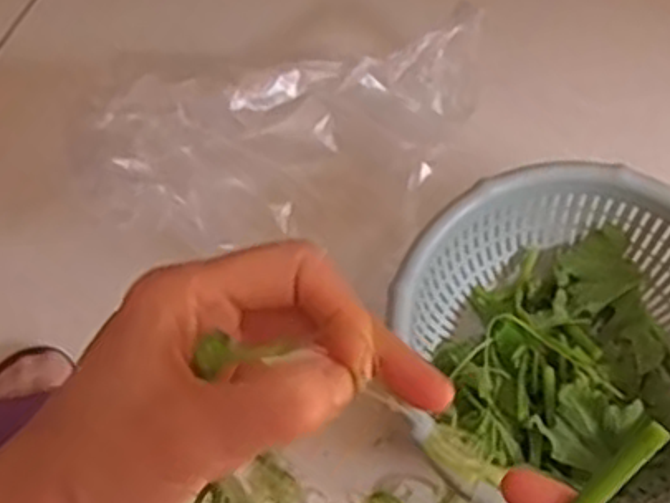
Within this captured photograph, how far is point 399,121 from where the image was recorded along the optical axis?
0.82 metres

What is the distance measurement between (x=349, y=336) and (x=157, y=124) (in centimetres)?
53.0

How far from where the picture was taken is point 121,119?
0.76 m

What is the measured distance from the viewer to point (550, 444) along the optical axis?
0.72 metres

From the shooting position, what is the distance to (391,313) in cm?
70.8

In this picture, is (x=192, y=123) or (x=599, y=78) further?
(x=599, y=78)

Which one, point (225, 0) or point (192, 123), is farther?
point (225, 0)

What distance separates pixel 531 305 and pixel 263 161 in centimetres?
25.3

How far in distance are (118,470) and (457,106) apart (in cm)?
62.6

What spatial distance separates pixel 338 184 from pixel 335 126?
53 mm

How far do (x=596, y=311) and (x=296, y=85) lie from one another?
30.3 centimetres

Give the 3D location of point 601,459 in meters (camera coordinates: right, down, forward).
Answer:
(0.198, 0.154, 0.695)

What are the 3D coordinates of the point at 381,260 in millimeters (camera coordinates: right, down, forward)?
(39, 8, 796)

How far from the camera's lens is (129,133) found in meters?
0.77

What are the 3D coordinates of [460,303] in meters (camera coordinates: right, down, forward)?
(0.105, 0.044, 0.795)

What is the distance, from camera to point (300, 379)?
0.801ft

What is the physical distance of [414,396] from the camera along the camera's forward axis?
11.16 inches

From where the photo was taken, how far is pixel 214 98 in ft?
2.53

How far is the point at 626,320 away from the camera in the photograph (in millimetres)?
771

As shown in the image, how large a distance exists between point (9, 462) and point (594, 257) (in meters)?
0.60
